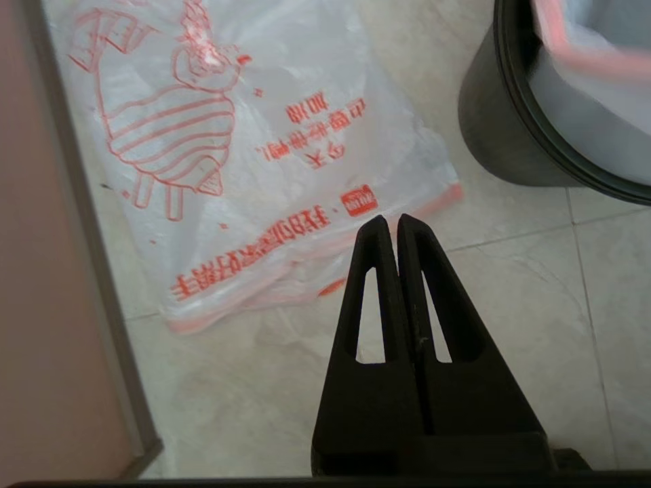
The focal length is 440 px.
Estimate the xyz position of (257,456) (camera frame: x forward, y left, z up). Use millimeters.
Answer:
(601, 92, -289)

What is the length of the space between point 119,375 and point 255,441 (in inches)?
7.88

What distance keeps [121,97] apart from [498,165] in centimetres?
41.2

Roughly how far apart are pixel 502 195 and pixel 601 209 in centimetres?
12.7

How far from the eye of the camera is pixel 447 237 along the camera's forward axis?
1.825 feet

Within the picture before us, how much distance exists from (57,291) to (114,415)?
18.2 centimetres

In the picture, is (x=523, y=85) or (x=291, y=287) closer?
(x=523, y=85)

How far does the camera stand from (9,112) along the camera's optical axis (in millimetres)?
501

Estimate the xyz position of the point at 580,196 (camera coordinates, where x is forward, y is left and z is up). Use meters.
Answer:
(0.536, -0.323, 0.060)

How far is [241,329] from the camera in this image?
59.3 cm

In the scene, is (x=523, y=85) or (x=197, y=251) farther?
(x=197, y=251)

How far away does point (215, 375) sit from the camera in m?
0.603

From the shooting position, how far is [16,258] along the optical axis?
0.481m

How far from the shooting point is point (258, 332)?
59.1cm

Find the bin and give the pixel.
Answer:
[504, 143]

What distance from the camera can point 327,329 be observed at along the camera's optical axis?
0.581 m

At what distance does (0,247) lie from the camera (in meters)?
0.466
